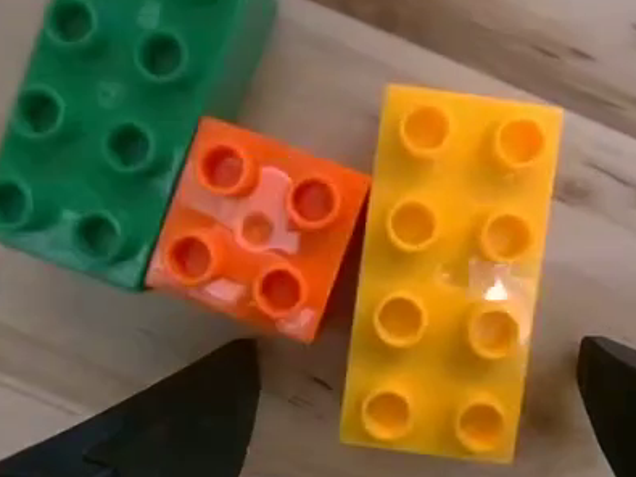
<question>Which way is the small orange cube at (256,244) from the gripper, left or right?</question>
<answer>left</answer>
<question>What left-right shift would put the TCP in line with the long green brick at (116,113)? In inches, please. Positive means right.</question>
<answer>-2.1</answer>
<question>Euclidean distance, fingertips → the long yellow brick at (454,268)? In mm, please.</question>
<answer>29</answer>
